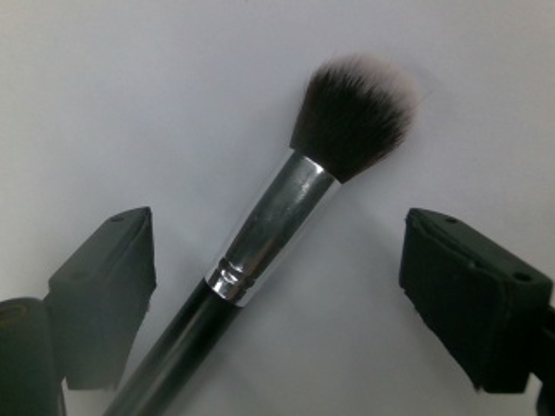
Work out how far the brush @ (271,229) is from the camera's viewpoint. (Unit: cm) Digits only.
11.6
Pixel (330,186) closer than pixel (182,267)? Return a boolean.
True
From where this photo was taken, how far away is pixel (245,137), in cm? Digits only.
13.4
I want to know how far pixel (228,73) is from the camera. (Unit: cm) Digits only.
13.5
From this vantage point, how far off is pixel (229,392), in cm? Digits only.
13.4
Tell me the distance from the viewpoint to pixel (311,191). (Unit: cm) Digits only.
11.4
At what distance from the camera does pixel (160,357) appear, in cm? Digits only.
12.2
